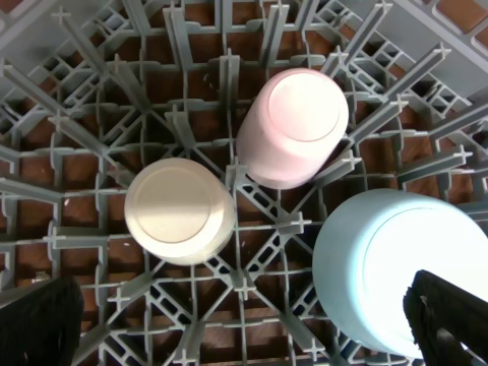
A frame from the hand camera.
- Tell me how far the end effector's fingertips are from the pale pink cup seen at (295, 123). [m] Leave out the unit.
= 0.132
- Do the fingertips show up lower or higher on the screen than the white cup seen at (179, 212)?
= lower
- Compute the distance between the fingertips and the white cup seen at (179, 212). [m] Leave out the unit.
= 0.100
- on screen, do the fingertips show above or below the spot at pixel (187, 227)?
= below
